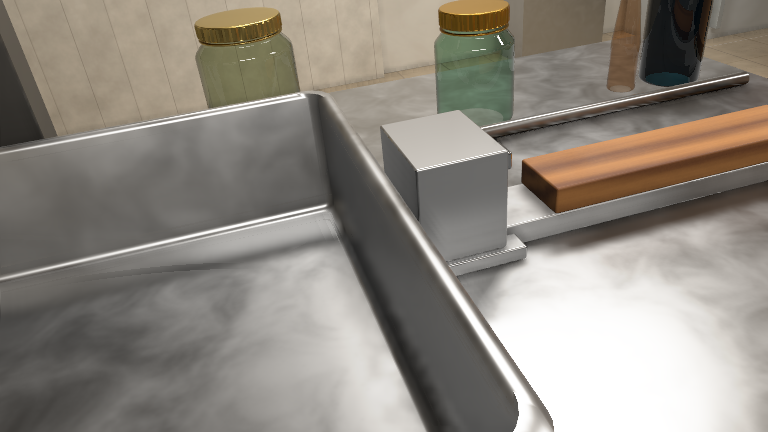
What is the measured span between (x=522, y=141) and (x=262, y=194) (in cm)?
29.6

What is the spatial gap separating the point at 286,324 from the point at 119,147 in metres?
0.196

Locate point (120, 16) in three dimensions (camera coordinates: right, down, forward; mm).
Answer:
(-1379, -1044, 3101)

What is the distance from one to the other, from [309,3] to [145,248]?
3.096 m

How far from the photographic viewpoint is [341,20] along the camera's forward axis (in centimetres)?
343.5

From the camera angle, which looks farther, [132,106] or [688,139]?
[132,106]

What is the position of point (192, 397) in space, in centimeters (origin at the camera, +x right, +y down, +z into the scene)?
(-11.6, 10.9, 35.7)

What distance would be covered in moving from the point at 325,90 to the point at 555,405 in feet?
11.059

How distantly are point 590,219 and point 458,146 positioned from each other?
0.143 meters

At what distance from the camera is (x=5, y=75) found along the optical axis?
0.461m

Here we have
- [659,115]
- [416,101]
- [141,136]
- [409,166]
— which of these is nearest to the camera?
[409,166]

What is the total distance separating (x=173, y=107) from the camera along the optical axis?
3400 mm

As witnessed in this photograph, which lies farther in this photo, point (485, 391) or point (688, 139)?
point (688, 139)

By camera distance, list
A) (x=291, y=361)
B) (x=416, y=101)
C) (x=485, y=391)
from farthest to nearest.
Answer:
(x=416, y=101) → (x=291, y=361) → (x=485, y=391)

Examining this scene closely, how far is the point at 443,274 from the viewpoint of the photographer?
0.857 ft

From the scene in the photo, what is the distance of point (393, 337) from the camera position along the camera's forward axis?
0.382 m

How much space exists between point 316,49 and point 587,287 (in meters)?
3.259

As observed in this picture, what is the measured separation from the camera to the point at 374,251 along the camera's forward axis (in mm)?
386

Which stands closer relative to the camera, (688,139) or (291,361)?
(291,361)

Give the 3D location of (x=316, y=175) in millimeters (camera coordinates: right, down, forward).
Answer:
(-59, -36, 521)

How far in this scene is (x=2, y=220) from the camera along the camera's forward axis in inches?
18.20

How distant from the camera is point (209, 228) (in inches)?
20.30

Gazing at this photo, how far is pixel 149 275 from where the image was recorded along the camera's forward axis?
1.549 feet
